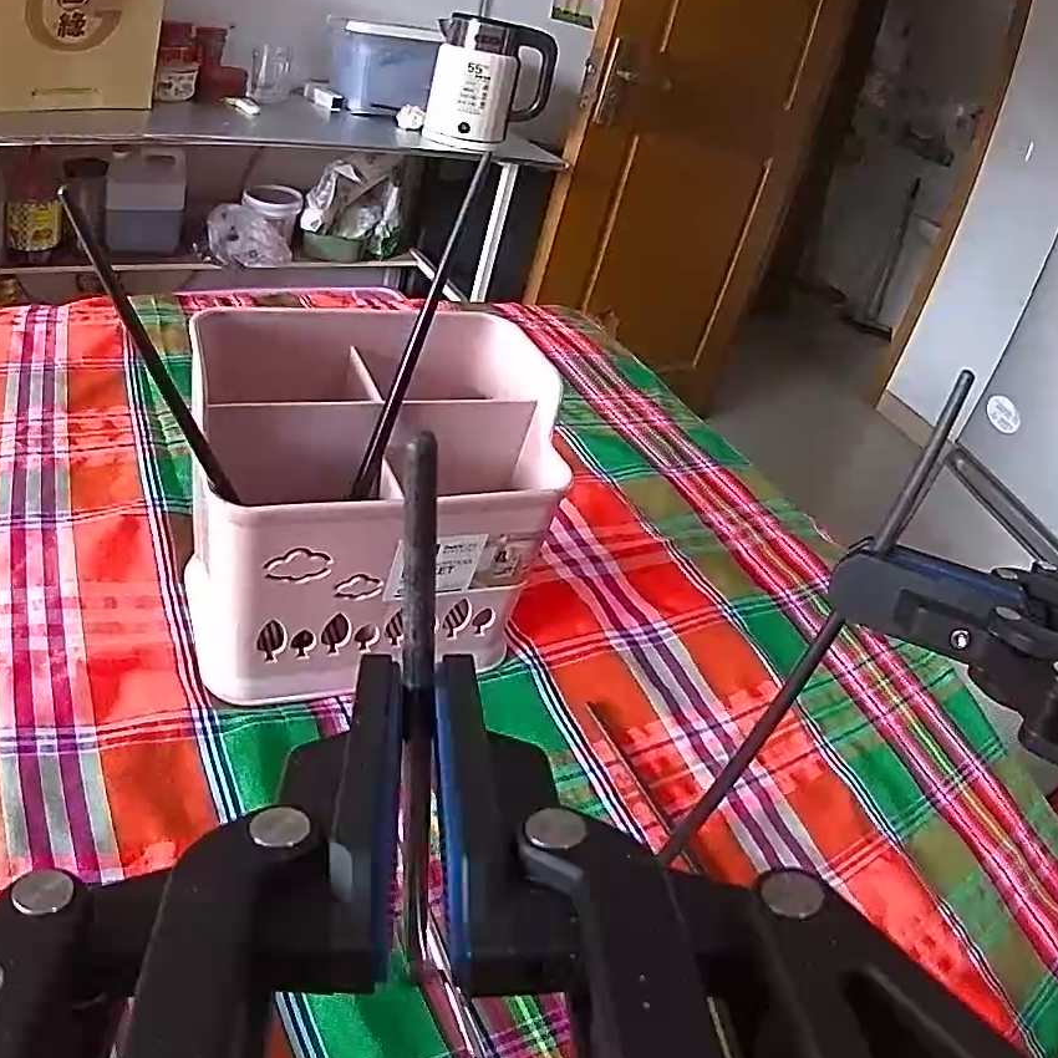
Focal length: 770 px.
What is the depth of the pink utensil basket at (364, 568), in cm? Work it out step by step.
Real size ~ 14.2 cm
Opposite edges: (194, 508), (561, 497)
Apparent size = sqrt((561 - 194)**2 + (508 - 497)**2) = 367 px
Distance = focal length * real size / apparent size = 770 * 14.2 / 367 = 29.8 cm
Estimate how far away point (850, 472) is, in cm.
220.8
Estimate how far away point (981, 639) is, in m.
0.138
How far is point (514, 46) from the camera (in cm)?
115.8
